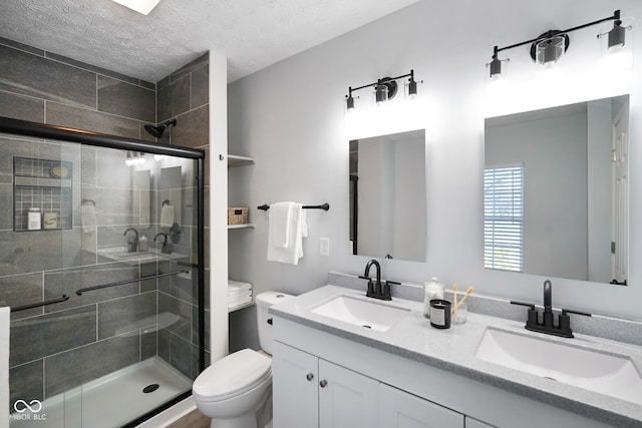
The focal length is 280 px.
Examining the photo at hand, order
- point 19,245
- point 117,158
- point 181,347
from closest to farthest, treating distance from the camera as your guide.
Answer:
point 19,245 → point 117,158 → point 181,347

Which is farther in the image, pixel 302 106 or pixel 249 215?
pixel 249 215

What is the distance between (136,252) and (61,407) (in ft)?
2.92

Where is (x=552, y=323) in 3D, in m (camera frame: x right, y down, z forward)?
(0.89, 0.42, 1.09)

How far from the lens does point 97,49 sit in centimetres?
191

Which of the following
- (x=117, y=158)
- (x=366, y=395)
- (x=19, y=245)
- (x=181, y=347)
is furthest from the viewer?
(x=181, y=347)

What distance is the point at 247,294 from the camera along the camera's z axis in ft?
7.34

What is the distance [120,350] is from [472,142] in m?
2.53

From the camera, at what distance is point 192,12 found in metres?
1.54

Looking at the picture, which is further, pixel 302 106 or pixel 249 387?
pixel 302 106

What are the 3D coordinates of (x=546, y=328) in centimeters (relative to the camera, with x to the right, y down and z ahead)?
(86, 44, 109)

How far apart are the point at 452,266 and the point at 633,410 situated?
755mm

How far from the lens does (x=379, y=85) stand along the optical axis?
1.57 m

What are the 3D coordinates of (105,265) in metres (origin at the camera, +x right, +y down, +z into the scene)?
(-1.33, 0.32, 1.75)

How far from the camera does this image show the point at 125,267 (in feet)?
6.12

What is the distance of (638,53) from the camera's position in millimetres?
1029

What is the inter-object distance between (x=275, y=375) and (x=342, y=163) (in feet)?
4.01

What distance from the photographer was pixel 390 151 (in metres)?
1.60

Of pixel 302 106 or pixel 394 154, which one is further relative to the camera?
pixel 302 106

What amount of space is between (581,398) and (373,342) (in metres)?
0.57

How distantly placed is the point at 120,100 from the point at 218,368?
7.10ft

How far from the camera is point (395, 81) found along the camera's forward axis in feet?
5.11

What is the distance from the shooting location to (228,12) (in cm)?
155
